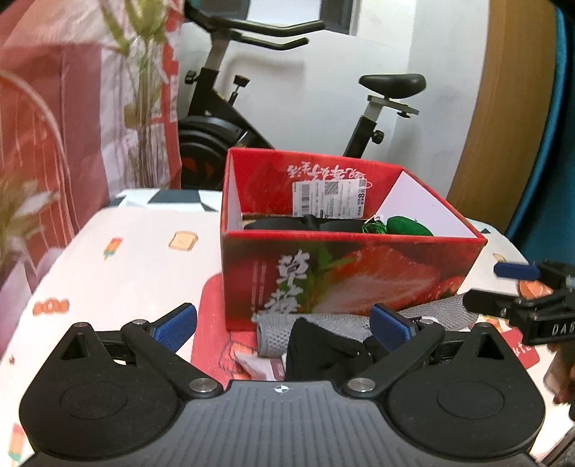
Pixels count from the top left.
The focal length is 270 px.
[request] Between the spot at pixel 337,287 and the spot at pixel 374,453, which is nearer the lens?
[reply] spot at pixel 374,453
[request] Does the spot at pixel 387,129 fall at a range of less than 1700mm from the camera? Return a boolean.
[reply] True
[request] How far away does the spot at pixel 267,66 sit from the point where this was shot (mm)? Digits only.
[reply] 951
